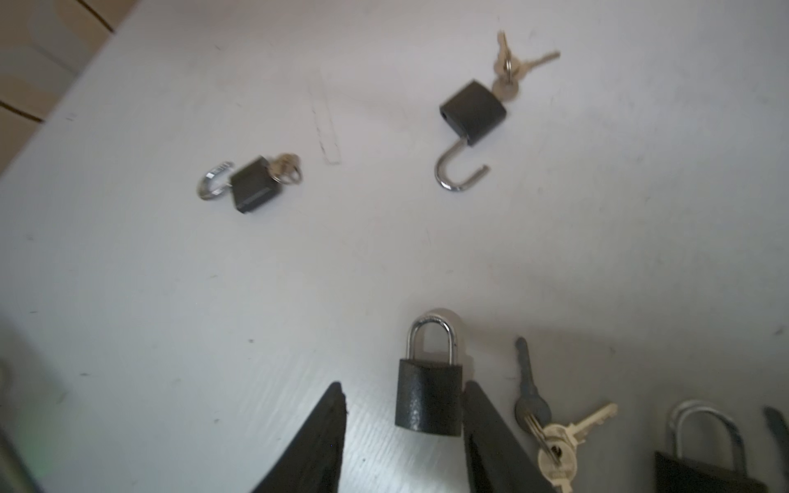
If someone said the camera shows the dark padlock at column 472, row 111 on the gripper's left, would you disagree or agree?
disagree
Is a rightward sweep from the image centre the one that risks meeting the silver key at column 573, row 434?
yes
If the arm jogs its gripper a bit to the left in the camera image, does that move it away from or toward the dark padlock at column 472, row 111?
away from
